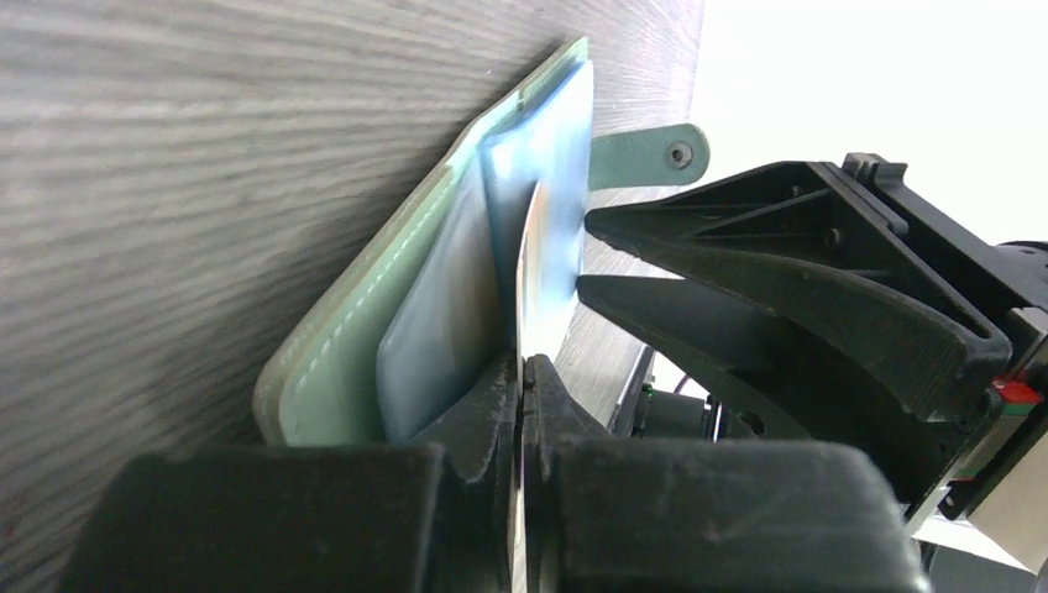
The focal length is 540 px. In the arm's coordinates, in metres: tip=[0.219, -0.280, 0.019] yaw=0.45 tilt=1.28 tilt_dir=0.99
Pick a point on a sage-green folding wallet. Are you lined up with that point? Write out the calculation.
Sage-green folding wallet: pixel (314, 389)
Where the gripper would land, going straight down: (515, 363)
Offset right in the image: about -0.072 m
Offset up in the image: about 0.032 m, ignoring height (the point only appears below the landing spot because of the viewpoint)
Image right, in the arm's axes = (cos(yaw), sin(yaw)) = (cos(0.45), sin(0.45)) = (0.900, 0.435)
Image up, in the arm's axes = (-sin(yaw), cos(yaw)) = (-0.435, 0.900)
Move = offset right * image right + offset up * image up = -0.072 * (0.900, 0.435) + 0.032 * (-0.435, 0.900) = (-0.079, -0.003) m
Goal = tip + move = (0.219, -0.280) + (-0.079, -0.003) = (0.140, -0.283) m
Length of the move = sqrt((-0.079)^2 + (-0.003)^2) = 0.079 m
Lined up (within 0.02 m)? 0.079 >= 0.02, so no
